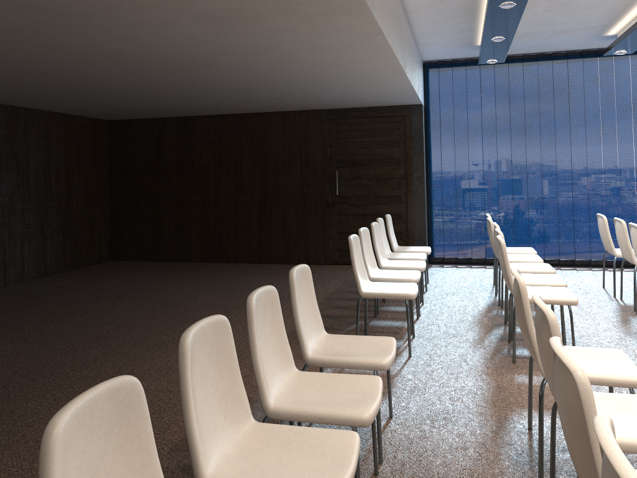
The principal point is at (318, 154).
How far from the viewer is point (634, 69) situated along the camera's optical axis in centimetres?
774

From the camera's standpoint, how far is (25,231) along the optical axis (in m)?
7.70

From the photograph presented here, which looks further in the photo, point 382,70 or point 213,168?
point 213,168

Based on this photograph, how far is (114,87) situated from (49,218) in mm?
3079

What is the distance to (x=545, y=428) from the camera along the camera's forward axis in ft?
9.73

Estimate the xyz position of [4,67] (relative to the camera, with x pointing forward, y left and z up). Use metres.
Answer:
(5.04, 2.91, 0.81)

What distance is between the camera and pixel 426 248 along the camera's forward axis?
6839 mm

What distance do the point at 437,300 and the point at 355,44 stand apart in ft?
10.3

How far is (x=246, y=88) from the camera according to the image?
647cm

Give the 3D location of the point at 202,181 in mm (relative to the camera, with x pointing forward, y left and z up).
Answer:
(9137, 1944, -447)

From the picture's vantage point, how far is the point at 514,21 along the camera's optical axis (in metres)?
5.52

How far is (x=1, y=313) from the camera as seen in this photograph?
581cm

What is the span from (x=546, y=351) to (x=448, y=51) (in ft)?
20.6

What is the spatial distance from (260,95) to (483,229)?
393cm

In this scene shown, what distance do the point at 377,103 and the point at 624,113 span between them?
351 centimetres

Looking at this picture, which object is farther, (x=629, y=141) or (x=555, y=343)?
(x=629, y=141)

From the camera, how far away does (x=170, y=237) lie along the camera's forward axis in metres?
9.24

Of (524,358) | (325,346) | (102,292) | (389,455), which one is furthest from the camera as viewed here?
(102,292)

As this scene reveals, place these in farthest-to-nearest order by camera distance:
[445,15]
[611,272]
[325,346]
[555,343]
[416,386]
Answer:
[611,272], [445,15], [416,386], [325,346], [555,343]

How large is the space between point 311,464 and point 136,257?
27.1 ft

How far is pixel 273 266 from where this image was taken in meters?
8.53

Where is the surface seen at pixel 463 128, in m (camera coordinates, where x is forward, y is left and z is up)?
(8.34, -2.22, 0.40)

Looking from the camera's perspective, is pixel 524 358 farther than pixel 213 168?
No
